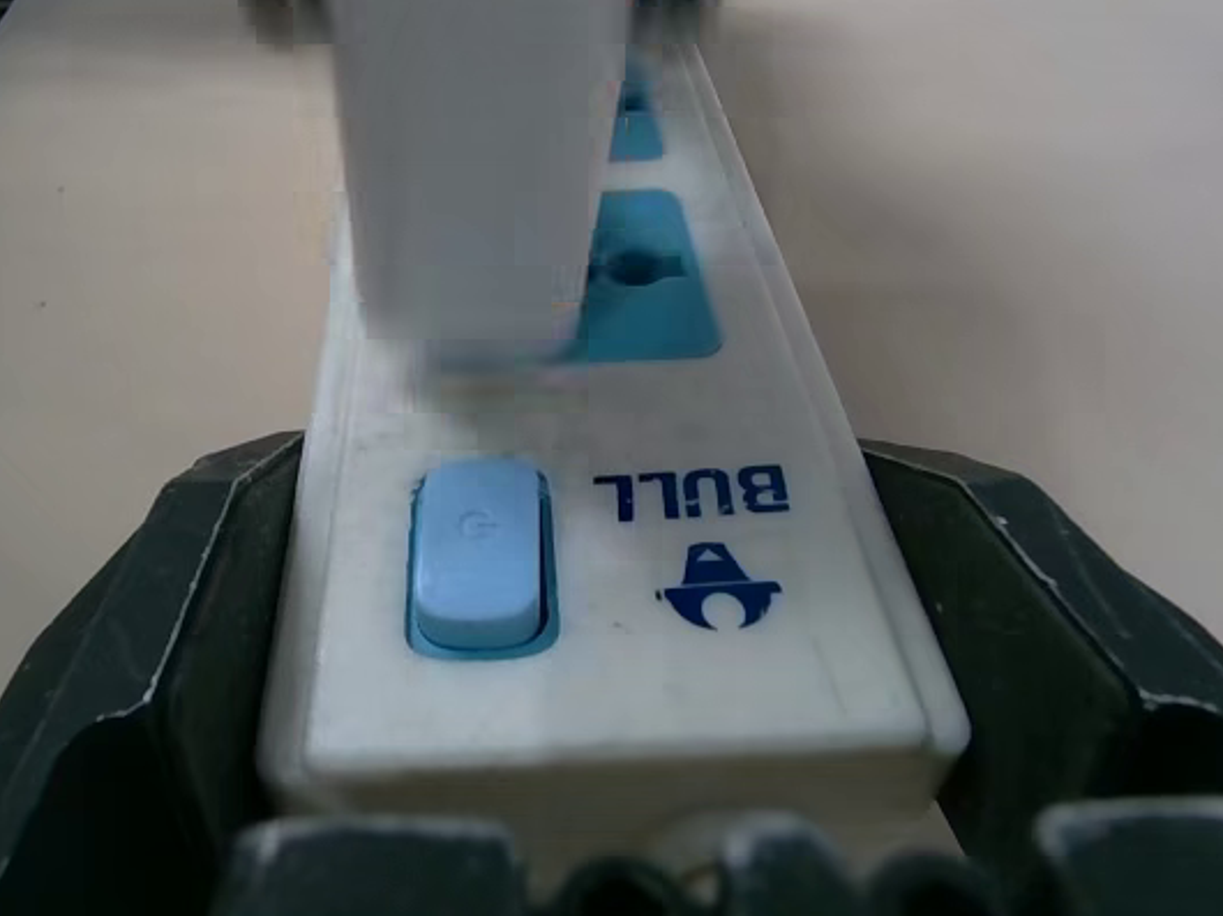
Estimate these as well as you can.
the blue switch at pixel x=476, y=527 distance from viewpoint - 7.9 cm
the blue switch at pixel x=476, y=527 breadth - 1.1 cm
